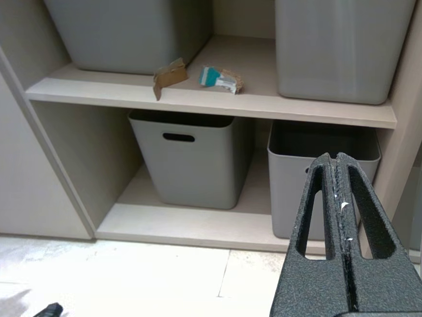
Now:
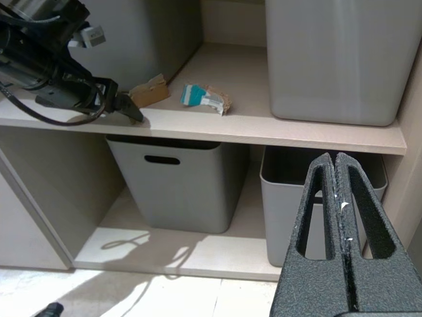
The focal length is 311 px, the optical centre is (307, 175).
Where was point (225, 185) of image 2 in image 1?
[234, 163]
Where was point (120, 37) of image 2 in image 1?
[147, 24]
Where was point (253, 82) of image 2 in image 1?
[261, 68]
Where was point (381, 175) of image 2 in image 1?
[375, 148]
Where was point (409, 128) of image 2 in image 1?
[398, 106]
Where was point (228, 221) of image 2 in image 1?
[236, 198]
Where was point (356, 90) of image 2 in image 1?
[353, 72]
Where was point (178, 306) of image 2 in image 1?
[191, 271]
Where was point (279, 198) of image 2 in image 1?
[285, 169]
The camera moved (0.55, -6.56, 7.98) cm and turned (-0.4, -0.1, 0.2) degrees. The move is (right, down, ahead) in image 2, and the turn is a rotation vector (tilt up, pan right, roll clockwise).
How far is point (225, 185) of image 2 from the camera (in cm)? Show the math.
Match in image 1: (234, 163)
Lens distortion: small
With the camera's turn undone = (234, 163) rotated by (0.4, 0.1, -0.2) degrees = (235, 161)
Parallax in y = 161 - 185 = -24 px
Pixels from centre = 161 - 175 = -14 px
Depth = (focal length × move down - pixels from centre × move ahead) / parallax = (311 × (-6.56) - (-14) × 7.98) / (-24) = (-2040.16 - (-111.72)) / (-24) = -1928.44 / (-24) = 80.4 cm
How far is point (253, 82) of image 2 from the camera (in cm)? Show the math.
Match in image 1: (261, 68)
Lens distortion: small
With the camera's turn undone = (261, 68) rotated by (0.4, 0.1, -0.2) degrees = (261, 66)
Parallax in y = 66 - 82 = -16 px
Pixels from centre = 66 - 175 = -109 px
Depth = (focal length × move down - pixels from centre × move ahead) / parallax = (311 × (-6.56) - (-109) × 7.98) / (-16) = (-2040.16 - (-869.82)) / (-16) = -1170.34 / (-16) = 73.1 cm
